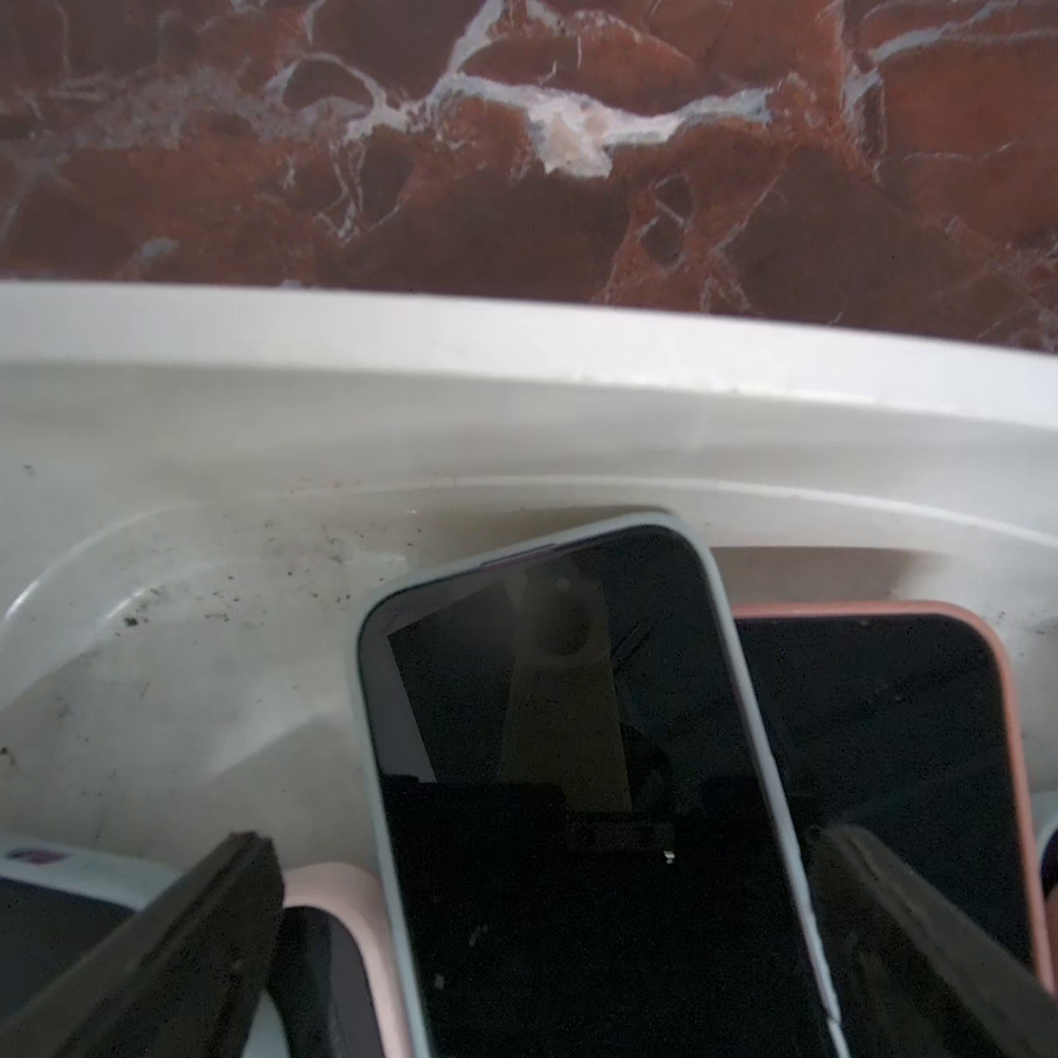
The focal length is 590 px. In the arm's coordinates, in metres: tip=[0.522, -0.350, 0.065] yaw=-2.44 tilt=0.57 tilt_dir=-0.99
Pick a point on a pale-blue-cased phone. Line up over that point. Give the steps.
Pale-blue-cased phone: at (581, 733)
Spot straight below the gripper: (538, 826)
Error right in the picture: about 0.008 m
Error up in the picture: about 0.016 m
Picture right, in the arm's axes = (cos(yaw), sin(yaw)) = (cos(-2.44), sin(-2.44)) = (-0.764, -0.645)
Picture up, in the arm's axes = (-sin(yaw), cos(yaw)) = (0.645, -0.764)
Move = error right * picture right + error up * picture up = 0.008 * (-0.764, -0.645) + 0.016 * (0.645, -0.764) = (0.004, -0.017) m
Goal = tip + move = (0.522, -0.350) + (0.004, -0.017) = (0.526, -0.367) m
Length of the move = sqrt(0.004^2 + (-0.017)^2) = 0.017 m
Lined up before the move (within 0.02 m)? 0.017 < 0.02, so yes
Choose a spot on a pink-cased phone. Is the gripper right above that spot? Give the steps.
Pink-cased phone: at (892, 715)
Spot straight below the gripper: (538, 826)
Error right in the picture: about 0.070 m
Error up in the picture: about 0.017 m
Picture right, in the arm's axes = (cos(yaw), sin(yaw)) = (cos(-2.44), sin(-2.44)) = (-0.764, -0.645)
Picture up, in the arm's axes = (-sin(yaw), cos(yaw)) = (0.645, -0.764)
Move = error right * picture right + error up * picture up = 0.070 * (-0.764, -0.645) + 0.017 * (0.645, -0.764) = (-0.043, -0.058) m
Goal = tip + move = (0.522, -0.350) + (-0.043, -0.058) = (0.479, -0.408) m
Length of the move = sqrt((-0.043)^2 + (-0.058)^2) = 0.072 m
Lined up (within 0.02 m)? 0.072 >= 0.02, so no
